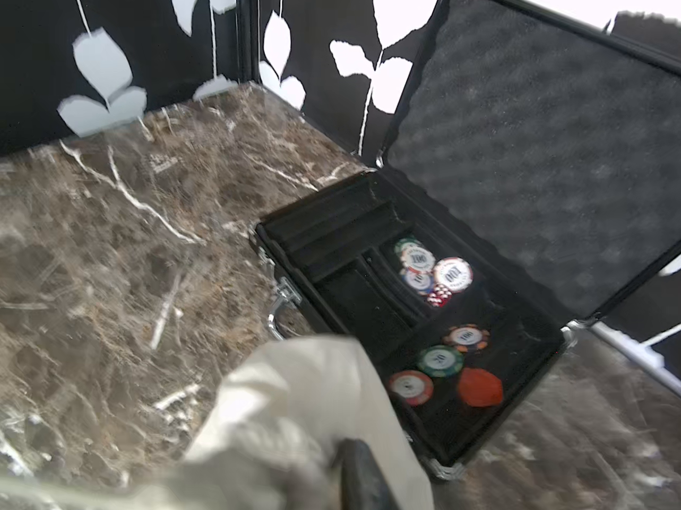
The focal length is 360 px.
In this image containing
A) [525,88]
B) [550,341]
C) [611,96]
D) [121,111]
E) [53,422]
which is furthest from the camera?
[121,111]

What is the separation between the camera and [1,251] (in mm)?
352

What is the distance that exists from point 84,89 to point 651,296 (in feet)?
2.55

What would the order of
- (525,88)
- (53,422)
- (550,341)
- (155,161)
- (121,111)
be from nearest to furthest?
(53,422), (525,88), (550,341), (155,161), (121,111)

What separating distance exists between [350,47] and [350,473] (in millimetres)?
556

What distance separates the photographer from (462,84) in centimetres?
40.0

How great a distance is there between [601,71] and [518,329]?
233mm

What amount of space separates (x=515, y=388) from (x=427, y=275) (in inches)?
5.35

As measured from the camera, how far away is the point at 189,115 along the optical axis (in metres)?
0.57

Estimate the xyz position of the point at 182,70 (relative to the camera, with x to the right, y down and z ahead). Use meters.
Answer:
(-0.283, -0.306, 0.602)

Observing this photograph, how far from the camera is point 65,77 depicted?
0.48 meters

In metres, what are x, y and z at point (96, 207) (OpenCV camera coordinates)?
(-0.308, -0.056, 0.413)

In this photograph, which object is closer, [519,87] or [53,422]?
[53,422]

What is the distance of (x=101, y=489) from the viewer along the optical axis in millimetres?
252

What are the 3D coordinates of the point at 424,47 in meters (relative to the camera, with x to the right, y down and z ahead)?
(0.092, -0.219, 0.416)

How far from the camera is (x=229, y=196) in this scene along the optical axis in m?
0.47

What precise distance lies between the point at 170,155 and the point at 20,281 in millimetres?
244

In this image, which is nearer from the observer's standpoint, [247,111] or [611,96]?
[611,96]

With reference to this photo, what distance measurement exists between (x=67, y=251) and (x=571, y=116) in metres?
0.52

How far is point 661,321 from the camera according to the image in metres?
0.42

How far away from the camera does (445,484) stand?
0.31 meters

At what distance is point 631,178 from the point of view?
0.33 metres

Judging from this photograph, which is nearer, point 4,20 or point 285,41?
point 4,20
